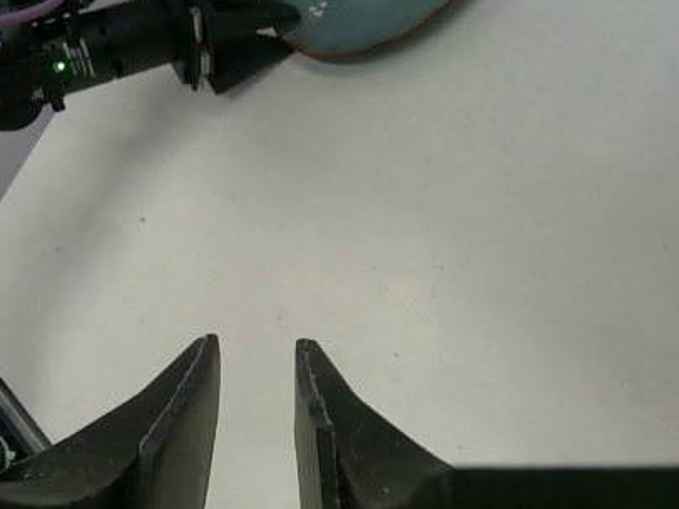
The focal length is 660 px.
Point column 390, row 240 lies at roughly 456 millimetres from the camera.
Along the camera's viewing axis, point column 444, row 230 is 439 millimetres out.
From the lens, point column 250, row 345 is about 481 millimetres away.
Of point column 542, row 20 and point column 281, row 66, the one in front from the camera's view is point column 542, row 20.
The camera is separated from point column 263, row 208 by 528 millimetres.
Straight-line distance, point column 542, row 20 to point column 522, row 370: 243 millimetres.
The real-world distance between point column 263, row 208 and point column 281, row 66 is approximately 140 millimetres.
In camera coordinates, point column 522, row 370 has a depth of 378 millimetres.
